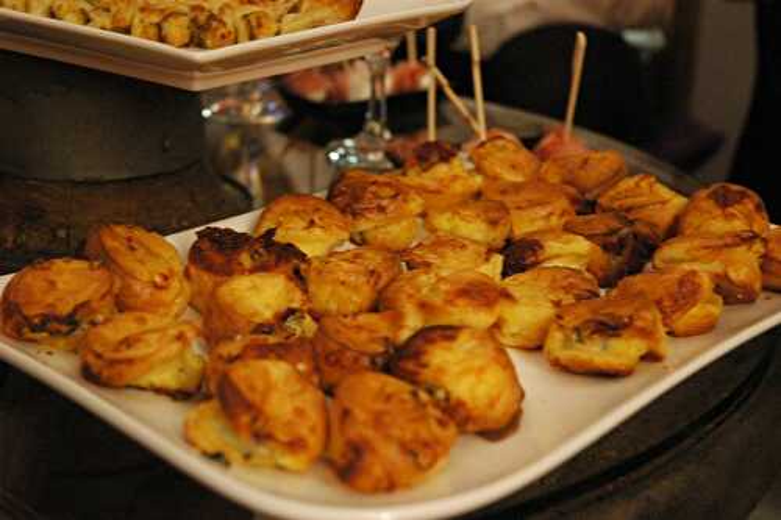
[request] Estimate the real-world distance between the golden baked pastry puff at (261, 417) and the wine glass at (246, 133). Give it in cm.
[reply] 48.9
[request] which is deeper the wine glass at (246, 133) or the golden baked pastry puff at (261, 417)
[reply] wine glass
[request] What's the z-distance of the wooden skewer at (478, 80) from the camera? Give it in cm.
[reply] 93.3
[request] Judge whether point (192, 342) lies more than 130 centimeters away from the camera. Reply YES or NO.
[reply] NO
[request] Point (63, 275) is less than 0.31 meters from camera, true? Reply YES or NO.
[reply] NO
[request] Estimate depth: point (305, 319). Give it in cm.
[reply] 72.1
